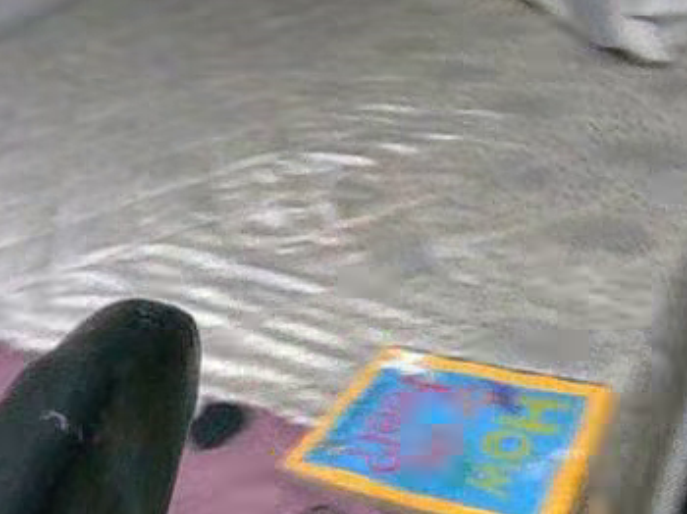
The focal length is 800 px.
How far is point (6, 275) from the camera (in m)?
0.818
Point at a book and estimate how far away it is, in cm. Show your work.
Location: (468, 446)
Opposite edges: (334, 403), (585, 475)
Size in the image = √((585 - 334)² + (475 - 403)²) = 261 px
Actual size ≈ 18.2 cm
Distance from the camera = focal length · actual size / size in the image = 800 · 18.2 / 261 = 55.8 cm
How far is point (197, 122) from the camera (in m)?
1.019
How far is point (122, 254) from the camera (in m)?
0.813
